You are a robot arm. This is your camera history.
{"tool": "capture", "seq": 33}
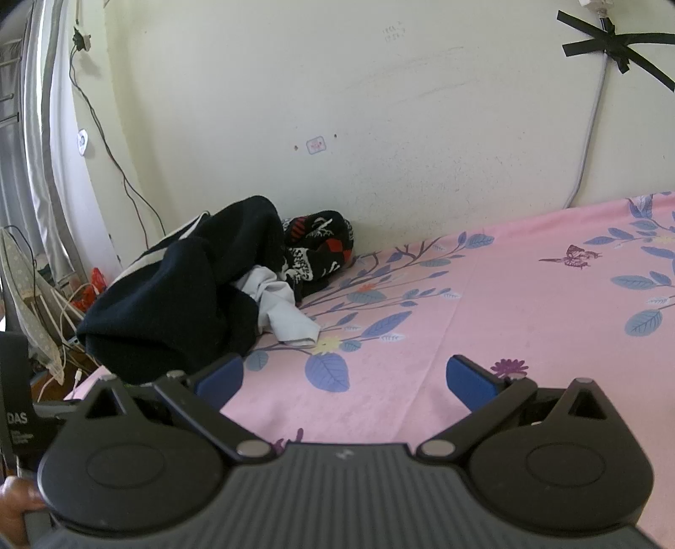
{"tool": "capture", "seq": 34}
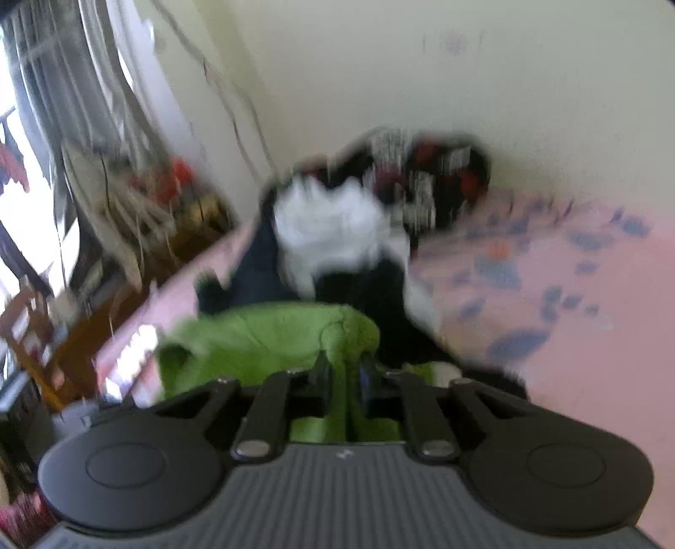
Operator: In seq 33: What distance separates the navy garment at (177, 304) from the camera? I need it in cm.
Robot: 27.7
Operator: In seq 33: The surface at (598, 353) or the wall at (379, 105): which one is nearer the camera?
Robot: surface at (598, 353)
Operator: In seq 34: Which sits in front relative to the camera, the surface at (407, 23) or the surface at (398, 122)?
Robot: surface at (407, 23)
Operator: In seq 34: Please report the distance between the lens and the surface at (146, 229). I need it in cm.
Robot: 69.6
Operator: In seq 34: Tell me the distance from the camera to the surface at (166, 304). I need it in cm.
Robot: 49.3
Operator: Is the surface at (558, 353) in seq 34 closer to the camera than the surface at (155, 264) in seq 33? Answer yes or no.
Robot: yes
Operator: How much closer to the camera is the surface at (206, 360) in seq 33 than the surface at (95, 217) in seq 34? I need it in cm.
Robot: 29.1
